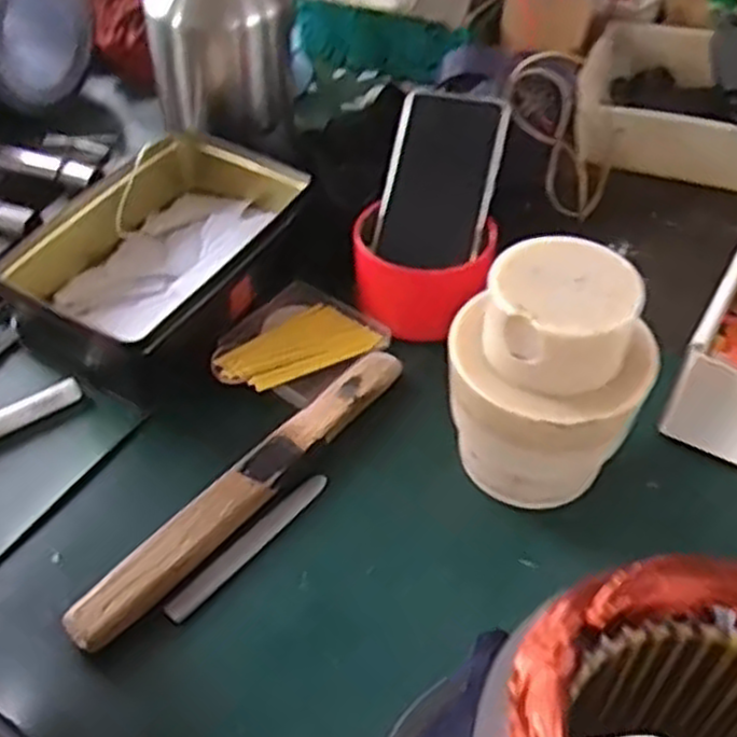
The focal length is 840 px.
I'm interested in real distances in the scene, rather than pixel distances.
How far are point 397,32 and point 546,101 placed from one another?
0.256 meters

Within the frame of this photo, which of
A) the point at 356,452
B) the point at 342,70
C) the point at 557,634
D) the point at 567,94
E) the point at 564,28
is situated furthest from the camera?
the point at 342,70

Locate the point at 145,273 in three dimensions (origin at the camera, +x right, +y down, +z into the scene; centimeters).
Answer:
(-17.6, -7.5, 65.6)

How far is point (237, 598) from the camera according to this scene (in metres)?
0.491

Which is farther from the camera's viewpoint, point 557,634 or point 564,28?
point 564,28

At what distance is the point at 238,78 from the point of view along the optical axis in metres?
0.742

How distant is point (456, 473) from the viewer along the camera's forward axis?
560 mm

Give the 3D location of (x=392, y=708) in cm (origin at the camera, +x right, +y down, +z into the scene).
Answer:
(1.3, 17.8, 43.4)

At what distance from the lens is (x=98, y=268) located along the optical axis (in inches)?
26.31

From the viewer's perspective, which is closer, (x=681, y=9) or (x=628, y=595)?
(x=628, y=595)

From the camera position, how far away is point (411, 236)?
644 millimetres

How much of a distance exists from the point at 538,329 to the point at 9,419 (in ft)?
1.193

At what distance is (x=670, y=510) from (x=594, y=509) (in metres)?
0.048

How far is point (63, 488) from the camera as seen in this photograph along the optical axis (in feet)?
1.784

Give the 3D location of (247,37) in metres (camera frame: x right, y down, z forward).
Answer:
(-0.103, -0.279, 0.710)

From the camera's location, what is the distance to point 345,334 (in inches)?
25.13

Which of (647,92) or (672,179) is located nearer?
(672,179)

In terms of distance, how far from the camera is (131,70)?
0.962 m

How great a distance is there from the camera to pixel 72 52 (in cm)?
86.7

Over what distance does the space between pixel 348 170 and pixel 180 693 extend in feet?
1.482

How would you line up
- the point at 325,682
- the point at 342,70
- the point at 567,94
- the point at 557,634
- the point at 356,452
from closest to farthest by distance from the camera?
the point at 557,634, the point at 325,682, the point at 356,452, the point at 567,94, the point at 342,70

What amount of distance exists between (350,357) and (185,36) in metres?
0.327

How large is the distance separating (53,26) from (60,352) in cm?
40.9
